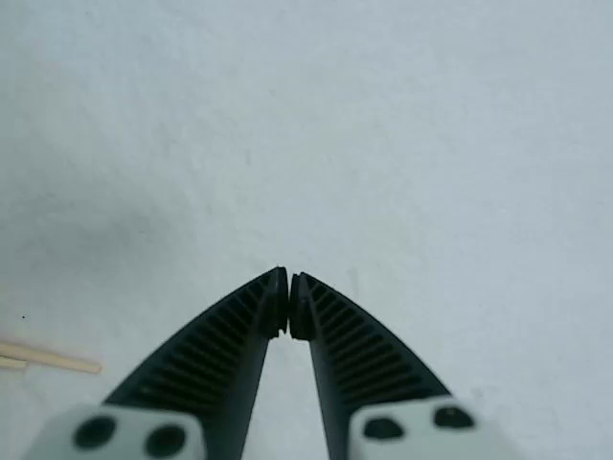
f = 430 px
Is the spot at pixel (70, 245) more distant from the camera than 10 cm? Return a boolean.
True
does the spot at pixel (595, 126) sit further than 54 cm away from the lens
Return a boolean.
False
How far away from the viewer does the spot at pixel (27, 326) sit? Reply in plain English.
It's about 21.6 cm away.
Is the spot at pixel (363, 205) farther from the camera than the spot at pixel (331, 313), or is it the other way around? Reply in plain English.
That would be the spot at pixel (363, 205).
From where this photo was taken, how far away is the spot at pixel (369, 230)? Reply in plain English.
It's roughly 22.4 cm from the lens.
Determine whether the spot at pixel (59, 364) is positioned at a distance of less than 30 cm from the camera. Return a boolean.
True
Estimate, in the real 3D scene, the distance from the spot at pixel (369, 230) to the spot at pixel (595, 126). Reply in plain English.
About 12.9 cm.
